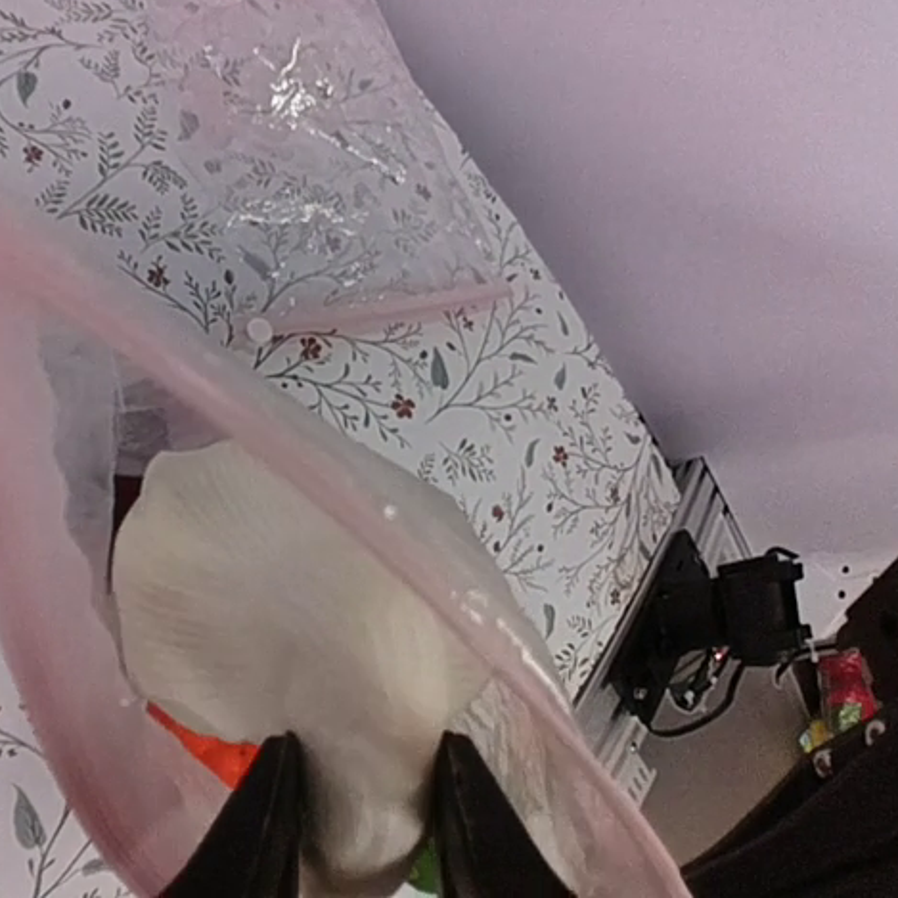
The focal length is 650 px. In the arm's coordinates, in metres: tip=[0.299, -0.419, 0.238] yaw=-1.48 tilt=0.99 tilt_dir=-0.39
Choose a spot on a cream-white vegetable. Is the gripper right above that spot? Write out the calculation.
Cream-white vegetable: pixel (276, 611)
Where the gripper would land: (367, 760)
Error right in the image ≈ -0.008 m
Error up in the image ≈ 0.025 m
Image right, in the arm's axes = (cos(yaw), sin(yaw)) = (cos(-1.48), sin(-1.48)) = (0.091, -0.996)
Image up, in the arm's axes = (-sin(yaw), cos(yaw)) = (0.996, 0.091)
Move = error right · image right + error up · image up = -0.008 · (0.091, -0.996) + 0.025 · (0.996, 0.091) = (0.024, 0.010) m
New position = tip + move = (0.299, -0.419) + (0.024, 0.010) = (0.323, -0.409) m
Length of the move = √(0.024² + 0.010²) = 0.026 m
Lined up (within 0.02 m)? 0.026 ≥ 0.02, so no
